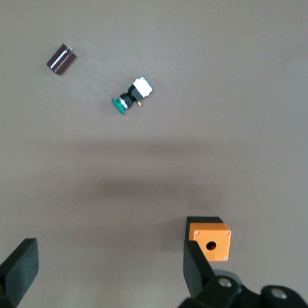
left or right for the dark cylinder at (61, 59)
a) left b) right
a
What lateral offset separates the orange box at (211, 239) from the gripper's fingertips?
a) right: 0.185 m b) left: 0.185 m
a
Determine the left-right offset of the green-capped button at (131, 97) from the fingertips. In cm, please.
Right: 1.9 cm.
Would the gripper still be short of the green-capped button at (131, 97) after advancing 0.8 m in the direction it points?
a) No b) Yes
a
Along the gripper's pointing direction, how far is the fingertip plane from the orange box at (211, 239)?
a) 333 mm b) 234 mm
a
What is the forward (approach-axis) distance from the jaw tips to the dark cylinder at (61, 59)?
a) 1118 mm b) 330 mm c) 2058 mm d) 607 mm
b
